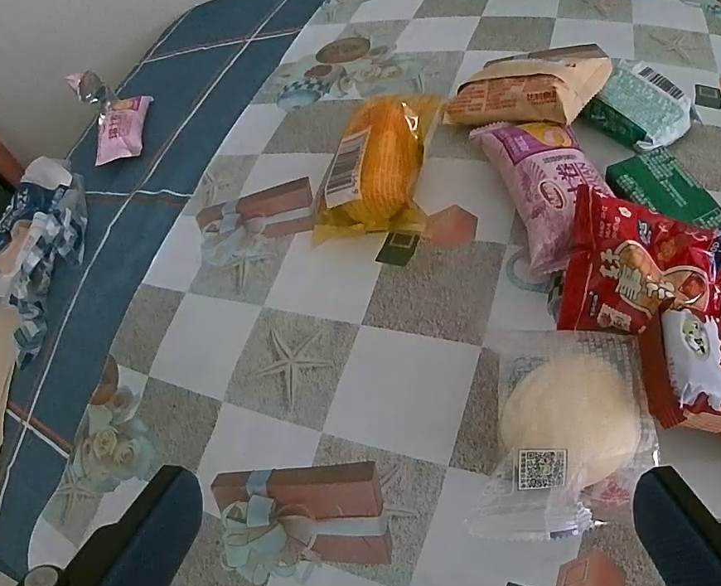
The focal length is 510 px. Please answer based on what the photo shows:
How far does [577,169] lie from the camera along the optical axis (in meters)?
0.239

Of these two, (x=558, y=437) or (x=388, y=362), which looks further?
(x=388, y=362)

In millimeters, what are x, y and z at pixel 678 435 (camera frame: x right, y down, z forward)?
(141, 63, 189)

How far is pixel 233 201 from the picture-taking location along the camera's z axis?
36.5cm

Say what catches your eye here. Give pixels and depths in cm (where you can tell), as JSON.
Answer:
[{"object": "small pink sweet", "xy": [122, 128], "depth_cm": 44.5}, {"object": "red biscuit pack", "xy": [720, 380], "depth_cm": 14.8}, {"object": "crumpled wrapper", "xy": [28, 244]}, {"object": "purple roll", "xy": [542, 186], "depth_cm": 23.8}, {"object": "orange cake", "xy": [376, 161], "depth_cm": 28.0}, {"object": "clear-wrapped round bun", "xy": [563, 418]}]

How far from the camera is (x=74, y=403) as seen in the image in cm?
32.3

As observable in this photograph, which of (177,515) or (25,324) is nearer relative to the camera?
(177,515)

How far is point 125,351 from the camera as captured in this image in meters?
0.328

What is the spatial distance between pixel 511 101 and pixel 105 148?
0.374 meters

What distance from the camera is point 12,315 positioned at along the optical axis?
358mm

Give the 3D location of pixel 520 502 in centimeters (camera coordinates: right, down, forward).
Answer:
(5.7, 7.6, 16.8)

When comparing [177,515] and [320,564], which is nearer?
[177,515]

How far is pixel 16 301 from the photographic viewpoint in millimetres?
352

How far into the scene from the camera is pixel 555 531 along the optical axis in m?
0.177

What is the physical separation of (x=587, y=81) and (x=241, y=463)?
0.947 ft

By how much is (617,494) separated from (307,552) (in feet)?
0.476

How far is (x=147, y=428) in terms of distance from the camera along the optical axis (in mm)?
288

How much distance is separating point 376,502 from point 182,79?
1.614 ft
